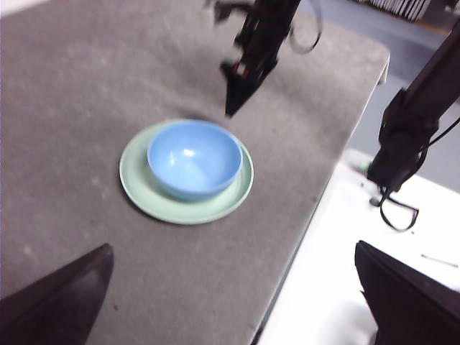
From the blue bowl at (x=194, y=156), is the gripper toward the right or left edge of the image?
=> right
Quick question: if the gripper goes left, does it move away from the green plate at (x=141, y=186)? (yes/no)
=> no
